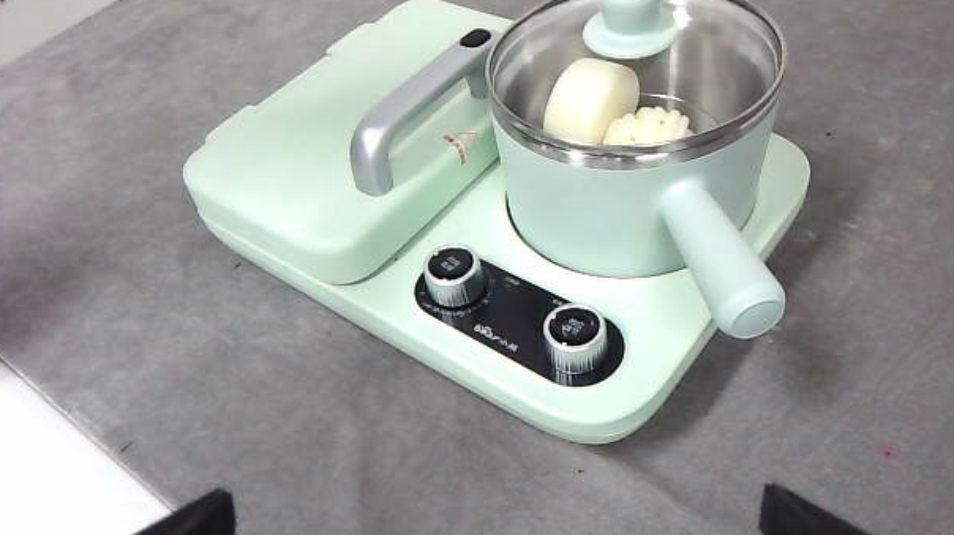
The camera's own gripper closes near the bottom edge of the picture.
gripper approach distance the small steamer at pixel (634, 201) - 25.6cm.
left/right shift for the small steamer at pixel (634, 201) - Right: 6.9cm.
hand-cam up/down offset from the gripper axis to the small steamer at pixel (634, 201) - Up: 0.8cm.
